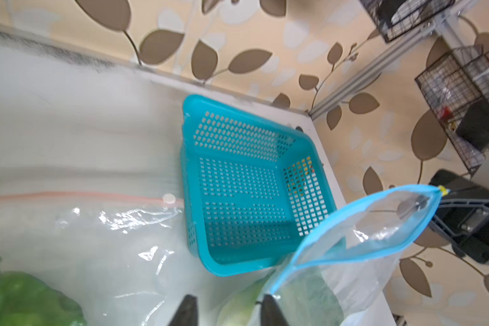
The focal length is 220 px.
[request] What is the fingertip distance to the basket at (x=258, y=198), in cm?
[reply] About 40.7 cm
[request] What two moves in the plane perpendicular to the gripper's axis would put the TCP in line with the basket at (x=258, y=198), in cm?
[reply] Right by 6.9 cm, down by 16.4 cm
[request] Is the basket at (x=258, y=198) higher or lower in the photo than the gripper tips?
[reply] Higher
